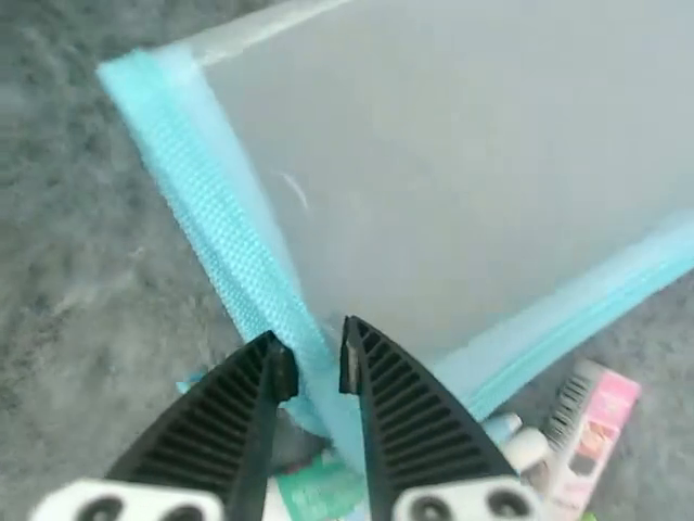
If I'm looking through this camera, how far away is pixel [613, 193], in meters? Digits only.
0.173
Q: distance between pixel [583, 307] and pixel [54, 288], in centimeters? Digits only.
16.7
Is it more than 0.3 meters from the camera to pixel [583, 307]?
Nope
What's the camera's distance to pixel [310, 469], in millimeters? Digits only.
146
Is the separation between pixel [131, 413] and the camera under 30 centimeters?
Yep
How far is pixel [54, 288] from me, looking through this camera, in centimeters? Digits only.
13.4
